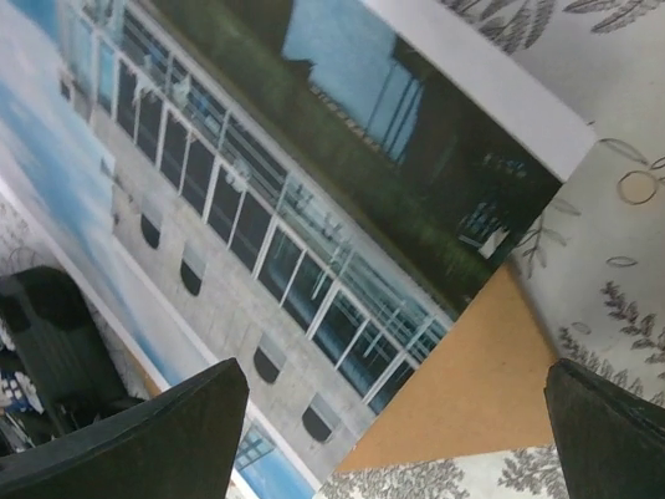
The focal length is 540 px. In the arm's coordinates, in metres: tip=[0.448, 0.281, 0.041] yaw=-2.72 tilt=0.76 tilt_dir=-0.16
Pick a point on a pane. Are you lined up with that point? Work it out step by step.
Pane: at (281, 258)
Spot straight below the gripper: (455, 327)
Gap right in the picture ≈ -0.081 m
Gap up in the picture ≈ 0.003 m
Picture right, in the arm's axes = (cos(yaw), sin(yaw)) = (cos(-2.72), sin(-2.72)) = (-0.912, -0.409)
Picture up, in the arm's axes = (-sin(yaw), cos(yaw)) = (0.409, -0.912)
Move = gap right × picture right + gap up × picture up = -0.081 × (-0.912, -0.409) + 0.003 × (0.409, -0.912) = (0.075, 0.030) m
Goal = tip + move = (0.448, 0.281) + (0.075, 0.030) = (0.523, 0.311) m
Length of the move = √(0.075² + 0.030²) = 0.081 m
Lined up (within 0.02 m)? 0.081 ≥ 0.02, so no
